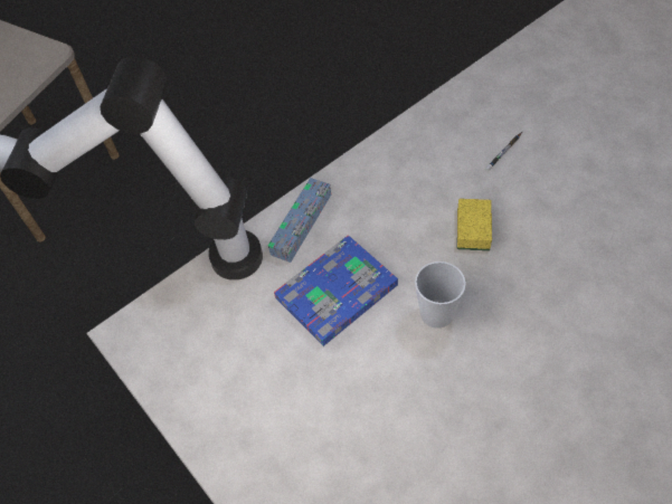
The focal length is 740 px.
Prompt: Need to know the nearer one: the point at (327, 259) or the point at (148, 141).
Response: The point at (148, 141).

Prompt: What depth would a depth sensor at the camera report for the point at (214, 241)? I need it in m. A rough figure will do.
Response: Approx. 1.5 m.

Prompt: The point at (91, 114) vs the box at pixel (336, 289): is the first one farther from the camera?
Response: No.

Prompt: What is the depth value of the cup at pixel (438, 289)? I need it in m. A rough figure will do.
Response: Approx. 1.4 m.

Prompt: Guess how far the point at (443, 283) is from the lens. I need it in m. A rough figure will do.
Response: Approx. 1.3 m.

Prompt: So how far away from us is the point at (244, 259) in this picture? I need it in m. A rough figure will do.
Response: Approx. 1.4 m.

Prompt: So how far away from us is the point at (271, 193) in this picture? I need it in m. A rough figure will do.
Response: Approx. 2.4 m.

